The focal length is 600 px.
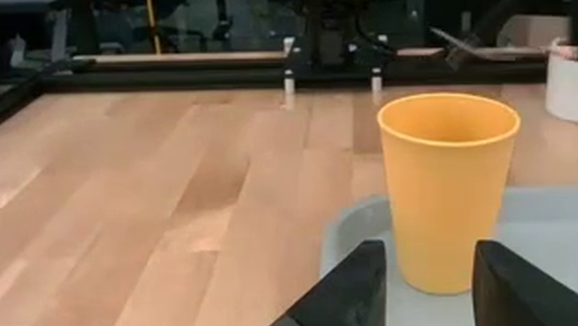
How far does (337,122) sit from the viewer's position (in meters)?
0.675

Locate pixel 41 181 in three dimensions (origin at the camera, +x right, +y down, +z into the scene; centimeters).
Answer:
(-22.3, 1.7, 57.9)

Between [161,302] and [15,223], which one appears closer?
[161,302]

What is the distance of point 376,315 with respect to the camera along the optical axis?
0.273 ft

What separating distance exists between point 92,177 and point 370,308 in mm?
533

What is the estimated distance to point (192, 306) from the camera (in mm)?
389

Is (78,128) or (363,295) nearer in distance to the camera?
(363,295)

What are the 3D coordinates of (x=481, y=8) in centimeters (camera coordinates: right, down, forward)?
(37.1, -29.9, 110.8)

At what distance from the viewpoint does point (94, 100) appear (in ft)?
2.617

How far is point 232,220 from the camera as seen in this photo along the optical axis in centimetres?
48.8

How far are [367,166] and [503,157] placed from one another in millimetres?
241

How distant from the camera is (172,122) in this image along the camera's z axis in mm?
704

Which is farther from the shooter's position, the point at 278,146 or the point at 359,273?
the point at 278,146

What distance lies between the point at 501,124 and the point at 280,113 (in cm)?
39.2

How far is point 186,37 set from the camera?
3.409 m

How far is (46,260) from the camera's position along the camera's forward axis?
451 millimetres

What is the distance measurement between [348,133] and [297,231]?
20.6 centimetres

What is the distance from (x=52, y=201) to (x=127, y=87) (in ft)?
1.013

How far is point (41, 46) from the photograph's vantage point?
297.0cm

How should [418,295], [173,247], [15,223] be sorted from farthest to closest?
[15,223], [173,247], [418,295]

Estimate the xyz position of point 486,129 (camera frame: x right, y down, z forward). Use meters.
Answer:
(0.126, -0.021, 0.365)

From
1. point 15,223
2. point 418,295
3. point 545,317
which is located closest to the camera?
point 545,317

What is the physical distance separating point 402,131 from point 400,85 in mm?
416
